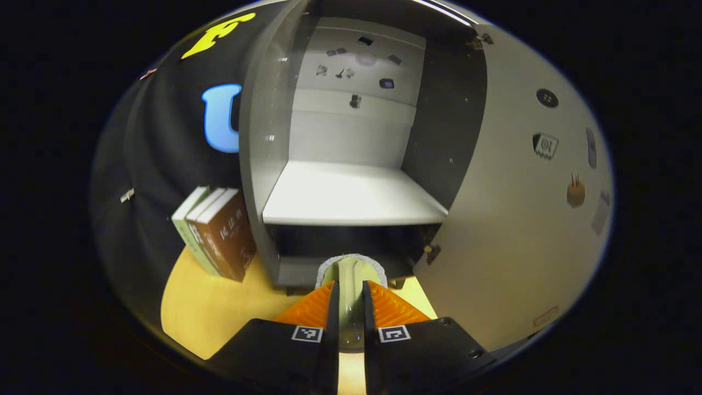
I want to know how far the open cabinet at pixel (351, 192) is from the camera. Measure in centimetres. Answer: 36.1 centimetres
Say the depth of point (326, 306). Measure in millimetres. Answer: 94 millimetres
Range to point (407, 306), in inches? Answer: 3.5 inches
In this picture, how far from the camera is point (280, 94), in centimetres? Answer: 25.3 centimetres
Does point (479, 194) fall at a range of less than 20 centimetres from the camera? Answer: no
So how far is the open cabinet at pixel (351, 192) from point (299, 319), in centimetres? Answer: 30.2 centimetres
